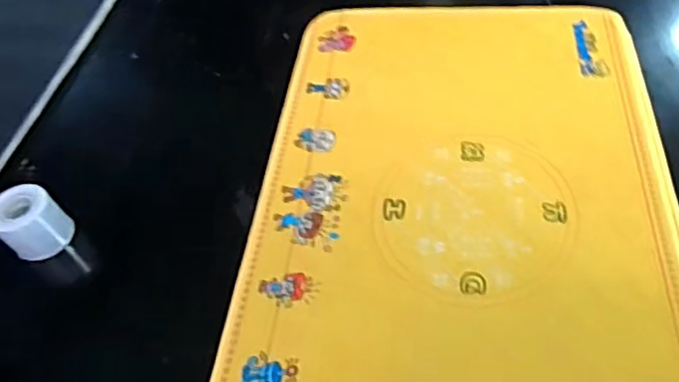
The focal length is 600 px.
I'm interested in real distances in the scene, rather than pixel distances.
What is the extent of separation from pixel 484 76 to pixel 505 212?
249 millimetres

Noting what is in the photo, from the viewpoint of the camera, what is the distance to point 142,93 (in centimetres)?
96.3

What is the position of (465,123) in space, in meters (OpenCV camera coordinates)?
(0.175, -0.093, 0.808)

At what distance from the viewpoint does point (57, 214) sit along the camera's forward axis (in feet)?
2.56

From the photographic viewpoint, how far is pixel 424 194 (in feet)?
2.45

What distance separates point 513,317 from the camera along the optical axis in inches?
25.00

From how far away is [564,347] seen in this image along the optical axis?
23.88 inches

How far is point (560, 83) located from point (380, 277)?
398 mm

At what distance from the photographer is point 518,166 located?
2.464 ft

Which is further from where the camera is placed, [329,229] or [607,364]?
[329,229]

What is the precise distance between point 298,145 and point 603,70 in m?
0.46

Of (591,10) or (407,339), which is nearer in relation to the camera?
(407,339)

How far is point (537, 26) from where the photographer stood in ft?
3.02

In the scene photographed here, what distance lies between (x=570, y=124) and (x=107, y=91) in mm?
688

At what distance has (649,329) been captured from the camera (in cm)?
59.9

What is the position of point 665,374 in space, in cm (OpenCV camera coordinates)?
(32.5, 18.2, 57.2)

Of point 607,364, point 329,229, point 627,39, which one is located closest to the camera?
point 607,364

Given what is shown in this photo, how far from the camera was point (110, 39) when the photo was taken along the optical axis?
1.03 meters

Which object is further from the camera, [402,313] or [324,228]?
[324,228]

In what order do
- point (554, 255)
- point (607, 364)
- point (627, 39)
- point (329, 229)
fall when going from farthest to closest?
point (627, 39)
point (329, 229)
point (554, 255)
point (607, 364)

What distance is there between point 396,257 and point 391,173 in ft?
0.41

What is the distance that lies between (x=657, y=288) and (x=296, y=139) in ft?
1.60

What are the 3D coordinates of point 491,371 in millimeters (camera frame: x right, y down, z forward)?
(157, 182, 608)
